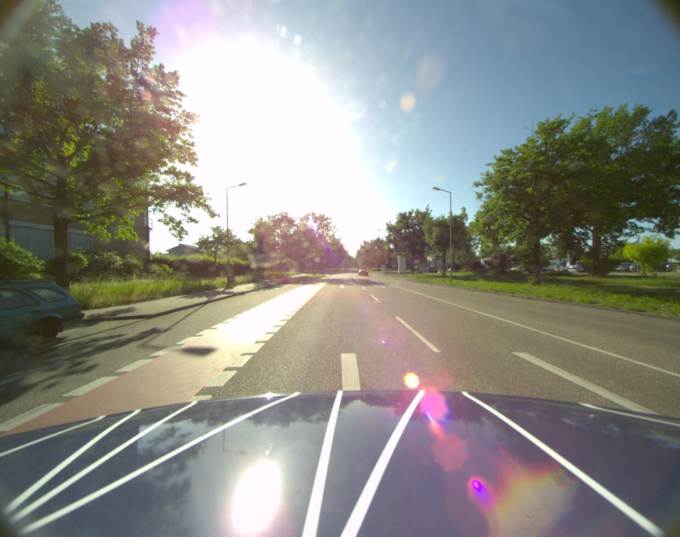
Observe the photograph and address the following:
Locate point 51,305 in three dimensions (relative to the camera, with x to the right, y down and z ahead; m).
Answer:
(-7.51, 0.95, 6.32)

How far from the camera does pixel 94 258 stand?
17.2 m

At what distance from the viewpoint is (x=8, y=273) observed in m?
10.2

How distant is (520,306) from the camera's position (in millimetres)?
10551

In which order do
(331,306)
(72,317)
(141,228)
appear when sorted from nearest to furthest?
(72,317) < (331,306) < (141,228)

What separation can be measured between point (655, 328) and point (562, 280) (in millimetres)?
16841

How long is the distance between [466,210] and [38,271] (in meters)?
31.8

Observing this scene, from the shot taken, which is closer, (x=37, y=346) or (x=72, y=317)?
(x=37, y=346)

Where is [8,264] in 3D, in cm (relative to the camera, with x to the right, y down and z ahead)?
(-1397, -18, 1026)

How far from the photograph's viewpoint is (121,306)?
35.1 ft

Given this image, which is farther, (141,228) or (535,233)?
(141,228)

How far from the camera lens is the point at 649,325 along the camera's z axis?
705 centimetres

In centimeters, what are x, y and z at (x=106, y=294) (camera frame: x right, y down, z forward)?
(-1100, 121, 1144)

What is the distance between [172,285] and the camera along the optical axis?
14.4 metres

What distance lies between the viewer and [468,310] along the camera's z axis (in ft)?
30.5

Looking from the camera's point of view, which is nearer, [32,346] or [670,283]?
[32,346]

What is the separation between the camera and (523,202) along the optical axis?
42.5 ft

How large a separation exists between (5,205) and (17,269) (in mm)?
8373

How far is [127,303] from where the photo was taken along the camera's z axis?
11013 millimetres

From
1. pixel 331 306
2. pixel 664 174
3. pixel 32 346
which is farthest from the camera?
pixel 664 174

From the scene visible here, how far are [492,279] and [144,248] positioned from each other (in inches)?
1394

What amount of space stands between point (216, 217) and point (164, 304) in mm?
6446

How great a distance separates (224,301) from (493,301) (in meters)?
14.1
